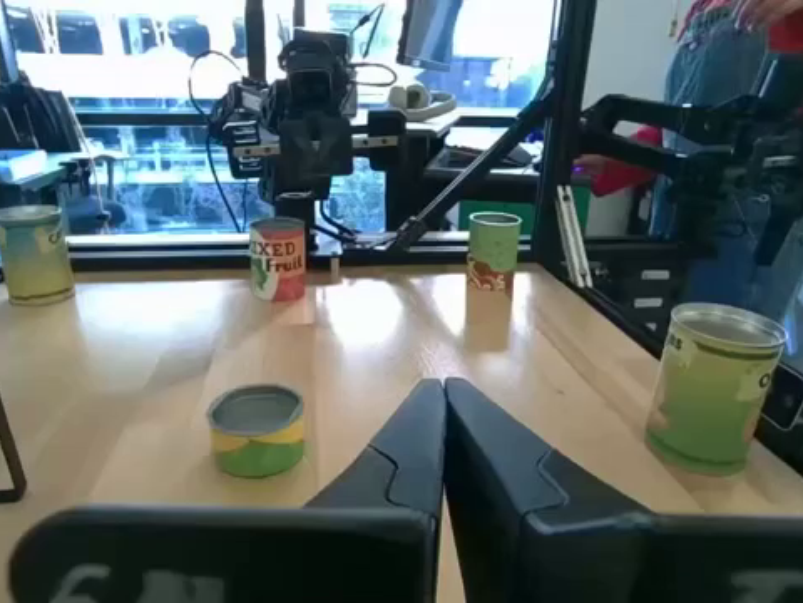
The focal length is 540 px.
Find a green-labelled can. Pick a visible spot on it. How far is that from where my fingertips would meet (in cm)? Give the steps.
Where the fingertips would meet: at (438, 402), depth ≈ 11.0 cm
Green-labelled can: at (723, 342), depth ≈ 33.4 cm
Ahead = object depth - fingertip depth = 33.4 - 11.0 = 22.4 cm
Right of the fingertips ≈ 19.8 cm
Down from the fingertips ≈ 0.3 cm
Total distance = √(ahead² + right² + down²) = √(22.4² + 19.8² + 0.3²) = 29.9 cm
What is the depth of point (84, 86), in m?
2.829
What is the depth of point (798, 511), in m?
0.336
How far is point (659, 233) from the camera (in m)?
0.916
